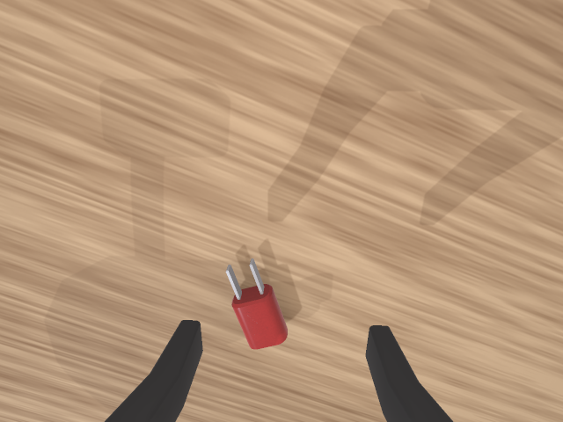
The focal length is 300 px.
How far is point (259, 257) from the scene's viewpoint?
16.2cm

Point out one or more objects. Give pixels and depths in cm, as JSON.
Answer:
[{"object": "charger", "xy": [258, 311], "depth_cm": 15.5}]

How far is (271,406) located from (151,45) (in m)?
0.219

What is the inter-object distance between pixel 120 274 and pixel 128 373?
0.242ft

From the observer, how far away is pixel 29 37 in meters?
0.128

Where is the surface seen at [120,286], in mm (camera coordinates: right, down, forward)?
(-91, 43, 170)

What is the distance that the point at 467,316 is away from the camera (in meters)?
0.171

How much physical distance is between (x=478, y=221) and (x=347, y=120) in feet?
0.278

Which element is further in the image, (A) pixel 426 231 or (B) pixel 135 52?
(A) pixel 426 231

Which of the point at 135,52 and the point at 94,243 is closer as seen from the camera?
the point at 135,52

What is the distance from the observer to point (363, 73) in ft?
0.425

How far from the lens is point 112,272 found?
167mm

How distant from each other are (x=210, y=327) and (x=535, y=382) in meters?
0.204

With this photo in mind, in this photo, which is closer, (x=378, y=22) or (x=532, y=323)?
(x=378, y=22)

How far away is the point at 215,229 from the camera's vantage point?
157 mm

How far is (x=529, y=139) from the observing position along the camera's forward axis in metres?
0.137

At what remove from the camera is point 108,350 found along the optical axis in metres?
0.187

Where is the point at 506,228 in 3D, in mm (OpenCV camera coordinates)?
(114, 9, 152)
